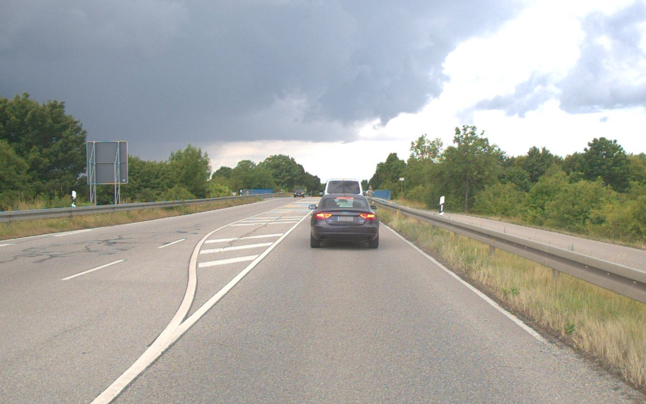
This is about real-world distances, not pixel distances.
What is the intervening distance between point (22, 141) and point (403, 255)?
4076 centimetres

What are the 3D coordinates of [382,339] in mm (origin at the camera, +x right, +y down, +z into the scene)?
(610, 1353, 6882)

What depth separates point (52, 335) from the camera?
711 cm

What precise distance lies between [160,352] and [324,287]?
450cm

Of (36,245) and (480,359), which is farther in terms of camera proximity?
(36,245)

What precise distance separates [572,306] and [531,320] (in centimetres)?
49

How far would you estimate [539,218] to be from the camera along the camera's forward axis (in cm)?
3155

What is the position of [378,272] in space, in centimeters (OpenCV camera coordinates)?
(104, 126, 1253)

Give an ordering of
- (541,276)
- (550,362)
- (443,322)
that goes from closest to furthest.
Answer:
1. (550,362)
2. (443,322)
3. (541,276)

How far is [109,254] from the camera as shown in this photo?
1553cm

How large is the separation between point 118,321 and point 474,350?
160 inches

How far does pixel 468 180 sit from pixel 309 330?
4166 centimetres

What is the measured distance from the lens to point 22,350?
6.45 m

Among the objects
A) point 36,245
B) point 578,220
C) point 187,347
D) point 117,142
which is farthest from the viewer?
point 117,142

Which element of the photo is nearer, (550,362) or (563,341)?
(550,362)

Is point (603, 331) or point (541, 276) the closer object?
point (603, 331)

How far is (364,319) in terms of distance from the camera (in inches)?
314

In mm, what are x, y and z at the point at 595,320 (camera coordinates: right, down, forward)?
(2868, 1186, 6920)

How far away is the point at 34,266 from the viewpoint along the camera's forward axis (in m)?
13.1

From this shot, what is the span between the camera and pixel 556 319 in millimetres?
7396

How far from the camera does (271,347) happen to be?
21.6ft

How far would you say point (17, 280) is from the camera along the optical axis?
1122 cm

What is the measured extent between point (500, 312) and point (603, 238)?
1529 cm
